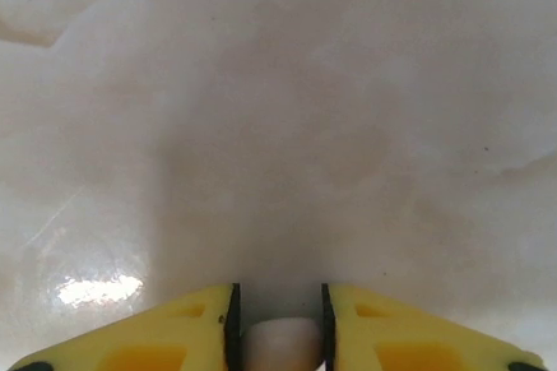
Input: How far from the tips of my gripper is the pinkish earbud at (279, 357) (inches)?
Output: It's 0.3 in.
